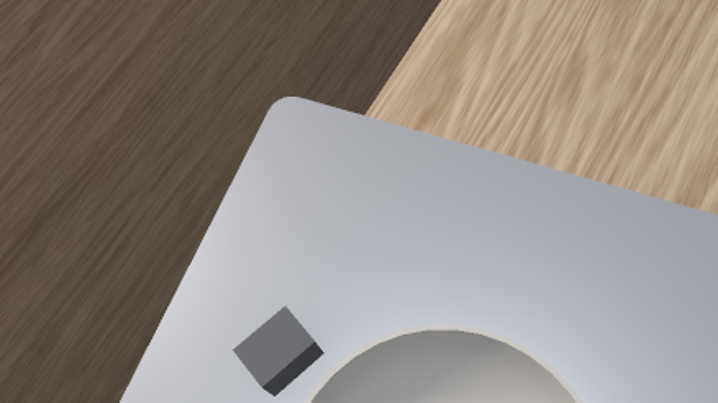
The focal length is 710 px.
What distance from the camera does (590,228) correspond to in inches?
17.83

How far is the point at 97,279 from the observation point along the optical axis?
93.0cm

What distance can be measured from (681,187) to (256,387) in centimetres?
30.1

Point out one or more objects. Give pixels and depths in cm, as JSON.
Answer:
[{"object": "block", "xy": [277, 351], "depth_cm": 41.4}]

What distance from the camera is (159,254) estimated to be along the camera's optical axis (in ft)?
3.38

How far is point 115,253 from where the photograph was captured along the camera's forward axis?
36.91 inches

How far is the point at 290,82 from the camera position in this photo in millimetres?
1139

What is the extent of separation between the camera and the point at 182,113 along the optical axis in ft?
3.04

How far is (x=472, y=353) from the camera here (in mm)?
394

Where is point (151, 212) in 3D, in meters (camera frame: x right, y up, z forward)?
(-0.271, -0.013, 0.966)

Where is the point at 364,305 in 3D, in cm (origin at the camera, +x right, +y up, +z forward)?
(0.4, -6.5, 45.2)

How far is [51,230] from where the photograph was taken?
0.81 m
